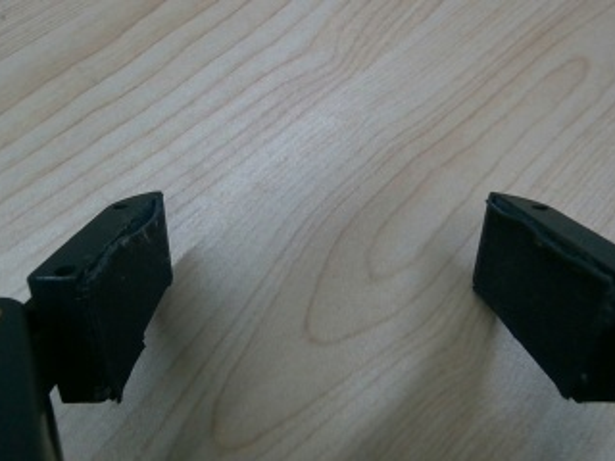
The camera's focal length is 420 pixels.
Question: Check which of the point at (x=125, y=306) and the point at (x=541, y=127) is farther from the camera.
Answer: point at (x=541, y=127)

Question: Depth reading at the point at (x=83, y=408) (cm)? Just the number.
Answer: 8.9

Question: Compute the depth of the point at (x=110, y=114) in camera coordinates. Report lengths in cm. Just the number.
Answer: 12.2

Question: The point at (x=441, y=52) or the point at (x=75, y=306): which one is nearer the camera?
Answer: point at (x=75, y=306)

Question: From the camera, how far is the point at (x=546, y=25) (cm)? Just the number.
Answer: 14.3

